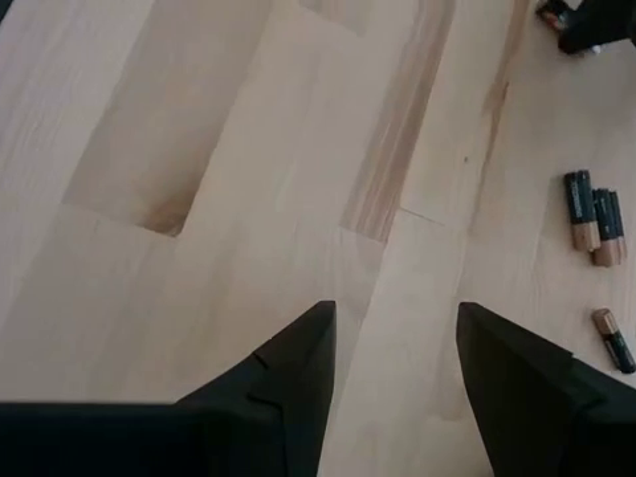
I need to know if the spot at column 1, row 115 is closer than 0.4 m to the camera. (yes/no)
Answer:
yes
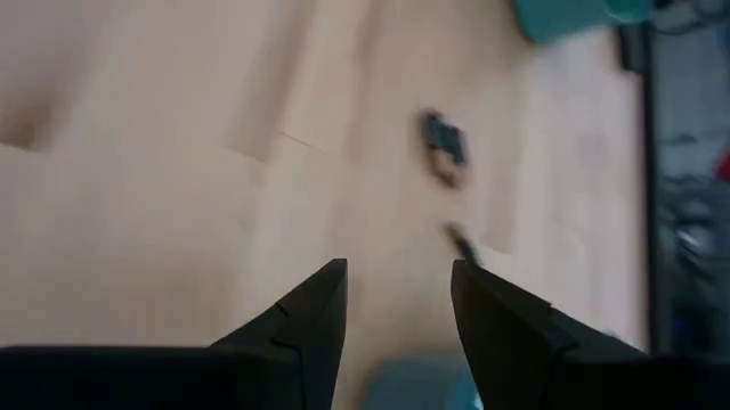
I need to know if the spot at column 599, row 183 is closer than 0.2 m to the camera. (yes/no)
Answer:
no
